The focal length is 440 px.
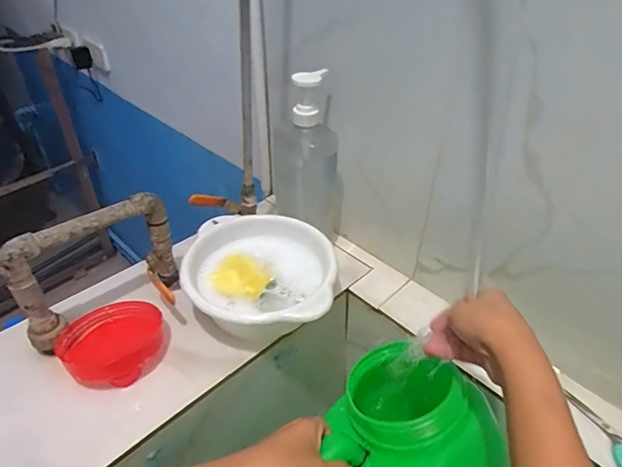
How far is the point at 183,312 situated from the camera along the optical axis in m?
0.620

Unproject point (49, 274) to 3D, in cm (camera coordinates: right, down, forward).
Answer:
(-101.7, 15.8, 173.0)

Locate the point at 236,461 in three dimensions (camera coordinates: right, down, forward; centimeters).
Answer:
(-5.7, 17.5, 34.0)

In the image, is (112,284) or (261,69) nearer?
(112,284)

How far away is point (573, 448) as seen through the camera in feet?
0.848

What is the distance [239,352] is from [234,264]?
12.5 centimetres

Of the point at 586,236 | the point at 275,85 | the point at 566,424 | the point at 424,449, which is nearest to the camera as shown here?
the point at 566,424

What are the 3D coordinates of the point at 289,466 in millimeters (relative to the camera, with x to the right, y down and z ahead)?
(-17, 183, 349)

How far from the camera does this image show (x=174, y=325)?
0.601 meters

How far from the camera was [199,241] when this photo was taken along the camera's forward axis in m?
0.626

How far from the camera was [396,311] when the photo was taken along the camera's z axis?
647 millimetres

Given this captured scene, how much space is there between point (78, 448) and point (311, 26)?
60.8cm

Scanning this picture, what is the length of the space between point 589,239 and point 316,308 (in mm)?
302

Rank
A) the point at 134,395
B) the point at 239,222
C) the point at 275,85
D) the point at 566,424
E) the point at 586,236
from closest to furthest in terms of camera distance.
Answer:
the point at 566,424 < the point at 586,236 < the point at 134,395 < the point at 239,222 < the point at 275,85

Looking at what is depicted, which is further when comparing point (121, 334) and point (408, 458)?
point (121, 334)

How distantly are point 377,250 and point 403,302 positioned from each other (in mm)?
112

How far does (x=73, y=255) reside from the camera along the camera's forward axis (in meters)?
1.767

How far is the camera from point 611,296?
1.571 feet

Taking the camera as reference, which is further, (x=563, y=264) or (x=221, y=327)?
(x=221, y=327)

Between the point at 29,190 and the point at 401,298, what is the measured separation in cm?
142.5

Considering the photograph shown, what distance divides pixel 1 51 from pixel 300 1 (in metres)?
1.110

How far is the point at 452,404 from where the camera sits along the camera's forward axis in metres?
0.414

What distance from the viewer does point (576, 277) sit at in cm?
50.3
